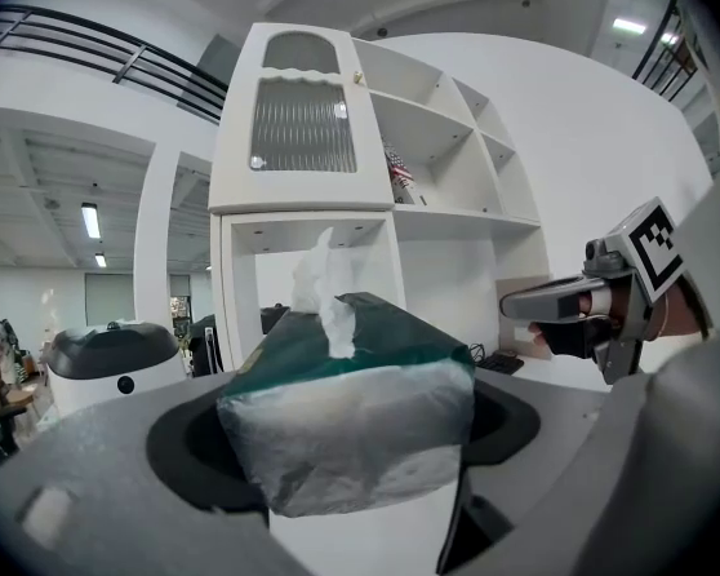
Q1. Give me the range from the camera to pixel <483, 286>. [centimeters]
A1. Approx. 80.4 cm

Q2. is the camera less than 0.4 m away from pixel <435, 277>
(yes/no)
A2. No

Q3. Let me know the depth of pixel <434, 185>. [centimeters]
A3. Approx. 68.6 cm

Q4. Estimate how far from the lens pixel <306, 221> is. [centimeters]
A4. Approx. 29.0 cm

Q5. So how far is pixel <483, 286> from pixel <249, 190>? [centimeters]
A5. Approx. 92.0 cm

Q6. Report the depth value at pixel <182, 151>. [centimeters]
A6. Approx. 98.5 cm

